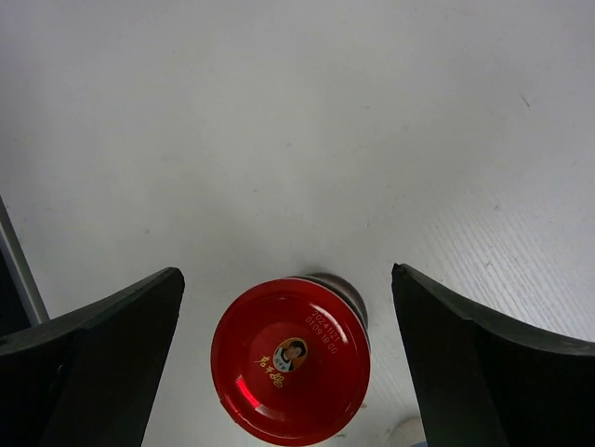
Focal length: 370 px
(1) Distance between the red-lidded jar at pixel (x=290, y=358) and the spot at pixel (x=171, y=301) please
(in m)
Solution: about 0.052 metres
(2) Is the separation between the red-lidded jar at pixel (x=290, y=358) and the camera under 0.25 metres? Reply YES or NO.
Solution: YES
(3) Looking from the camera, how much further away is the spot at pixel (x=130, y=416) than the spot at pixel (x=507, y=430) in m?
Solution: about 0.036 metres
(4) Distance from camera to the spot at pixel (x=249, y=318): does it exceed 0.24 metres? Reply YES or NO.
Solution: NO
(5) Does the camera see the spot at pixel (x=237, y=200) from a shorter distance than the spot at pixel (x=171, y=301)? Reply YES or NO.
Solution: NO
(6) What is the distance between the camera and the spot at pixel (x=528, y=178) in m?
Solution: about 0.259 metres
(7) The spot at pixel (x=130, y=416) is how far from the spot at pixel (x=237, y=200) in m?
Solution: about 0.207 metres
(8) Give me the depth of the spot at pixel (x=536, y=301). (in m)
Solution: about 0.251 metres
